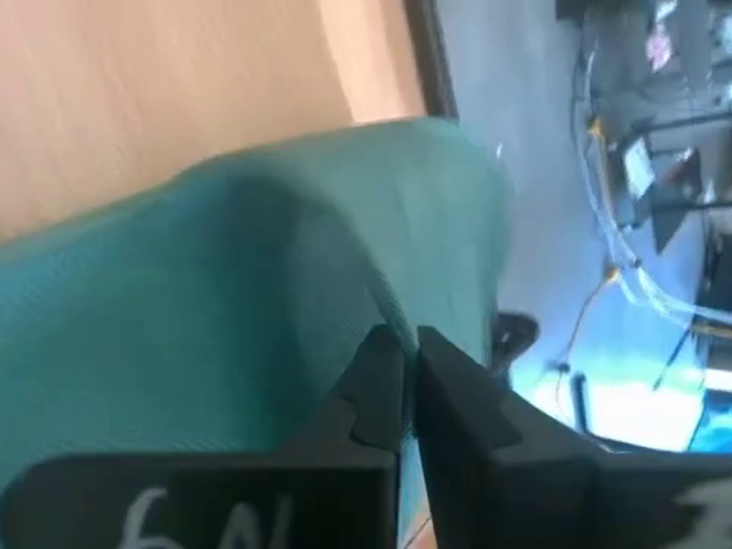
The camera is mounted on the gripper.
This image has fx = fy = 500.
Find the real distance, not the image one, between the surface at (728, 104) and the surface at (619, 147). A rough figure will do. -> 0.7 metres
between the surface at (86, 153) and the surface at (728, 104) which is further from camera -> the surface at (728, 104)
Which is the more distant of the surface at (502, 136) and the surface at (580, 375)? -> the surface at (580, 375)
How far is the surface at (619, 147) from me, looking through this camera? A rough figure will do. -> 3.0 metres
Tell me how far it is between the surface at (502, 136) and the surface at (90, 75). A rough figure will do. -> 2.0 metres
